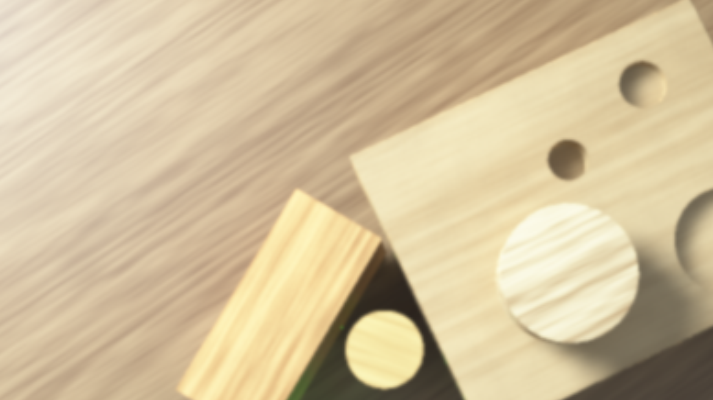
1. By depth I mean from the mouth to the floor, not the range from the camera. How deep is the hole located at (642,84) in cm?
0.7cm.
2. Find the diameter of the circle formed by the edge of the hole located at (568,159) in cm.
1.7cm.
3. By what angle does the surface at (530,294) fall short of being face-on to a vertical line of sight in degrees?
0°.
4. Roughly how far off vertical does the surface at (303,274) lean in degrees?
90°.
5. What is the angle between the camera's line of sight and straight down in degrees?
9°.
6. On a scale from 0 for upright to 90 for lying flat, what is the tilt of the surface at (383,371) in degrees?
90°.
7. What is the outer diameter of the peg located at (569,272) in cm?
5.1cm.
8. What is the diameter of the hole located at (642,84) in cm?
1.9cm.
